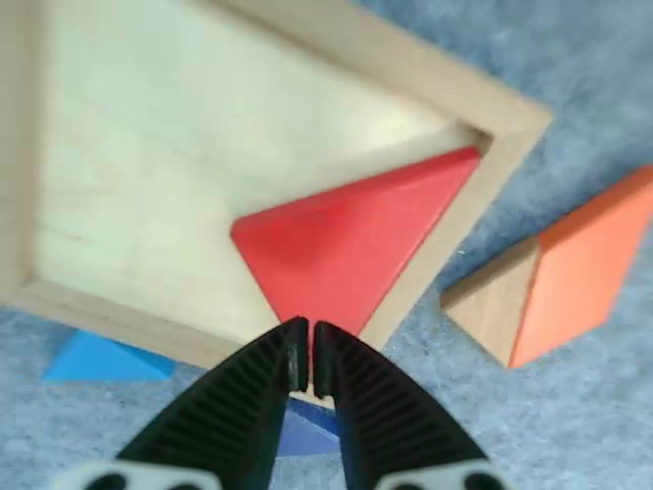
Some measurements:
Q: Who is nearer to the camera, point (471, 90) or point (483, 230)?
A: Point (471, 90).
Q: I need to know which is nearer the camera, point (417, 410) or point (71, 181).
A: Point (417, 410).
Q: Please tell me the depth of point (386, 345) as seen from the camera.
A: 6.3 inches.
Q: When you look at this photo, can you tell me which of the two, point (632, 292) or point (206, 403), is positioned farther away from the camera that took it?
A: Point (632, 292).
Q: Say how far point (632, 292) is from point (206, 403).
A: 5.1 inches.
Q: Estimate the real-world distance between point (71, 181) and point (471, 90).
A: 4.2 inches.
